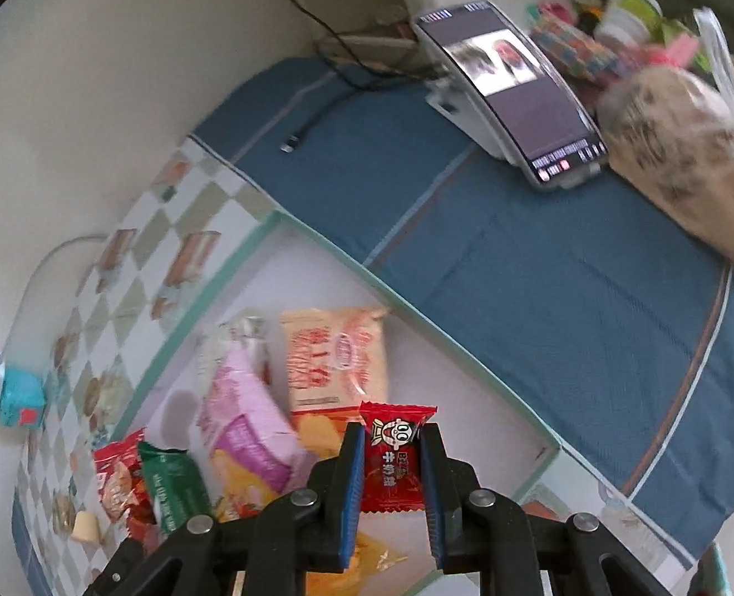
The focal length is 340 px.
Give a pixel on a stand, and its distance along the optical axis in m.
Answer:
[473,121], 0.240 m

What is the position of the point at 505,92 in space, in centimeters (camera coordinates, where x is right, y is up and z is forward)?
(8.9, 14.3, 18.7)

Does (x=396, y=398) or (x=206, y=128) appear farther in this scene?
(x=206, y=128)

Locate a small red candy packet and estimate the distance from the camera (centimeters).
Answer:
(393, 462), 10.0 centimeters

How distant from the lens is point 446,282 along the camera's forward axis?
20.1 centimetres

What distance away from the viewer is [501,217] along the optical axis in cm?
20.6

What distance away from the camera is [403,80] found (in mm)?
294

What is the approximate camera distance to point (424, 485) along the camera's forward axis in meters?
0.088

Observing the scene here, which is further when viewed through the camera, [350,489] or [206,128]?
[206,128]

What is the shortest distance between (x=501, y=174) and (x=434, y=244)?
75 mm

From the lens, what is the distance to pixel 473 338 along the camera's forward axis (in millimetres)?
184

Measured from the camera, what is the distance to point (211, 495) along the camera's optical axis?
7.68 inches

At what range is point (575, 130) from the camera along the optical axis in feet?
0.602

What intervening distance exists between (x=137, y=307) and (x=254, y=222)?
162 mm

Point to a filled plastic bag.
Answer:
[694, 168]

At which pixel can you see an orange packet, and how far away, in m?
[335, 362], 0.166 m

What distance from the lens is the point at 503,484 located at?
14.5 centimetres

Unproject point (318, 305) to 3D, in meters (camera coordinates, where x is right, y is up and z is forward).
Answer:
(-0.031, -0.005, 0.220)

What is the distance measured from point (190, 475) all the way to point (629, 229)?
1.125 ft

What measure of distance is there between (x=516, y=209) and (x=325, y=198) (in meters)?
0.142

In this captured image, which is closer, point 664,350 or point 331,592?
point 331,592
